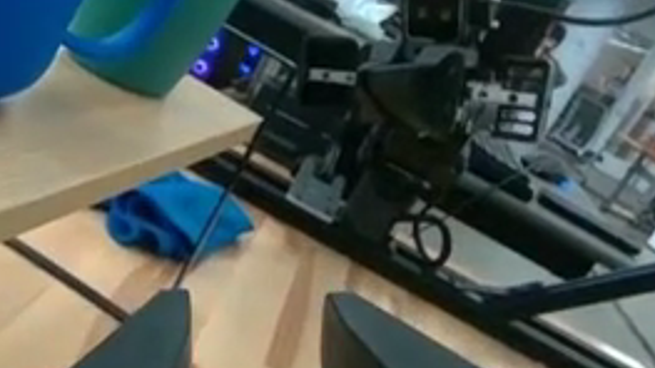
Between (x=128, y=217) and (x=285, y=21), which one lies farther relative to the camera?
(x=285, y=21)

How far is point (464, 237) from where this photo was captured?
1.016m

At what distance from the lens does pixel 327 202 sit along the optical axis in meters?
0.777

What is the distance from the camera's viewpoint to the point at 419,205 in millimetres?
771

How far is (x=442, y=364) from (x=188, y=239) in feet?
1.640

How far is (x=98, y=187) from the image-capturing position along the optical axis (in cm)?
25.9

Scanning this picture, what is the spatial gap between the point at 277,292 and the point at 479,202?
528mm

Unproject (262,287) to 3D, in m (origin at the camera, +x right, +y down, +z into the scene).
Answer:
(-0.049, 0.076, 0.592)

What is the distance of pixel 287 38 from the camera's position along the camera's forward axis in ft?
3.477

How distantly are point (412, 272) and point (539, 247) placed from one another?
1.140 ft

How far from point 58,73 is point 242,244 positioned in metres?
0.331

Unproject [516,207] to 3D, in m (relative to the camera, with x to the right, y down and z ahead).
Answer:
(0.231, 0.030, 1.070)

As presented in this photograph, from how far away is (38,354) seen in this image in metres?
0.393

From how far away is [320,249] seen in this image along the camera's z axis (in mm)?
721

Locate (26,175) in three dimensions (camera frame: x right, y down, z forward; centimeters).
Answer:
(-9.1, -0.3, 23.2)

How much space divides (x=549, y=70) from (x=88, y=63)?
0.355m

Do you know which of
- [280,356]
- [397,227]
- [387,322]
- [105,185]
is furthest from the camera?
[397,227]

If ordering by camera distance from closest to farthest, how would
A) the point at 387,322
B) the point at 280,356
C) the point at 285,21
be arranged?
the point at 387,322 < the point at 280,356 < the point at 285,21

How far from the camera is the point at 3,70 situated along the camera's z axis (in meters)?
0.242

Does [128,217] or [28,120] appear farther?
[128,217]

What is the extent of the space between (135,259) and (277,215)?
0.236m

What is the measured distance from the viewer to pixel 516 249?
1072mm

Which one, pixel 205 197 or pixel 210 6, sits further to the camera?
pixel 205 197
